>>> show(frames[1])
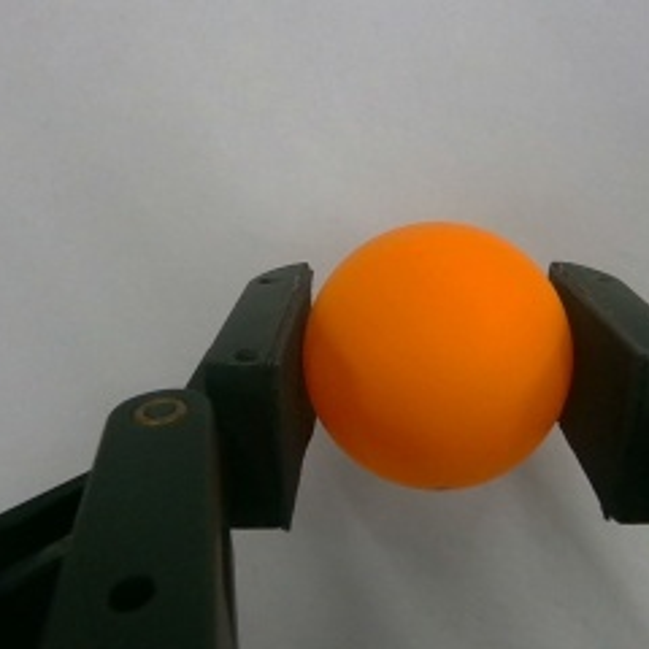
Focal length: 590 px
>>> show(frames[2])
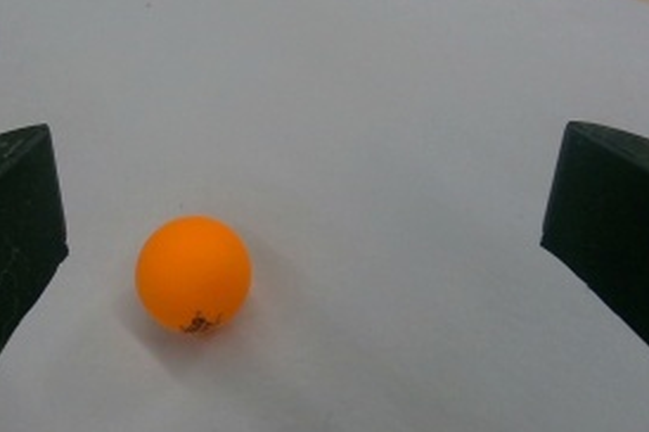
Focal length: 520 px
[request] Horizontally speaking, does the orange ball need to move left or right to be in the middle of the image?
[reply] right
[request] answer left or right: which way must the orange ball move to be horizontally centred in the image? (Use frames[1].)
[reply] left
